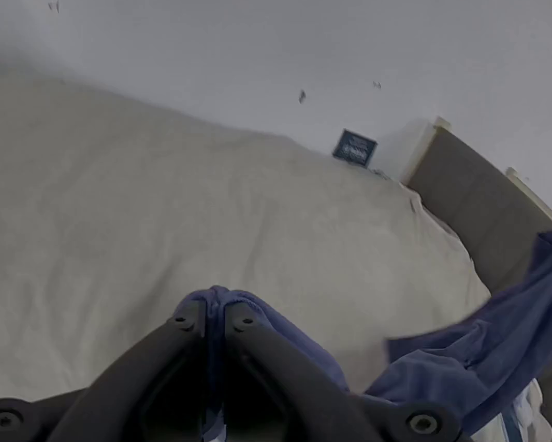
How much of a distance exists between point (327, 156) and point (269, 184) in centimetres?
44.4

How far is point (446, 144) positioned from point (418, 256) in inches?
21.77

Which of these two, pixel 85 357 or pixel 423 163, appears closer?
pixel 85 357

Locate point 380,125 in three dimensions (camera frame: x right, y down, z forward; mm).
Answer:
(448, -380, 1145)

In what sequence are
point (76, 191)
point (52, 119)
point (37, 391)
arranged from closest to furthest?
point (37, 391), point (76, 191), point (52, 119)

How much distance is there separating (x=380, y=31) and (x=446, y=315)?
3.101 ft

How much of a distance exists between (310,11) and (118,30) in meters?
0.670

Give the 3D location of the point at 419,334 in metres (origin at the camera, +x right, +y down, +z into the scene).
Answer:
(0.284, 0.225, 0.513)

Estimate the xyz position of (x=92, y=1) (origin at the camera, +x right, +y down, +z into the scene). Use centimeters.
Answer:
(-58.7, -72.8, 64.5)

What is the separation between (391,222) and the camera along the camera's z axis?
849 millimetres

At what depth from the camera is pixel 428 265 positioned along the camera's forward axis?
745mm

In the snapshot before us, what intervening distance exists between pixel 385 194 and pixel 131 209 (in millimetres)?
844

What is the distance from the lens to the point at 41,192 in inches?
15.27

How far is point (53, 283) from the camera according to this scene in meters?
0.304

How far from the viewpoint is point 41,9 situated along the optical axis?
599 mm

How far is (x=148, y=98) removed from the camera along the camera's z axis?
911mm

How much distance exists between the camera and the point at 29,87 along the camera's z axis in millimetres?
610

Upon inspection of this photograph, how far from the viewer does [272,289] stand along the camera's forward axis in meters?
0.484

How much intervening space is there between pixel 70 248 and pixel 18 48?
984 millimetres

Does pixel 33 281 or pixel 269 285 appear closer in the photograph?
pixel 33 281

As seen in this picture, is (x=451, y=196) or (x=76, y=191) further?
(x=451, y=196)

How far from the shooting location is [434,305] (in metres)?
0.624

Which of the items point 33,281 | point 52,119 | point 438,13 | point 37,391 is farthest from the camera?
point 438,13
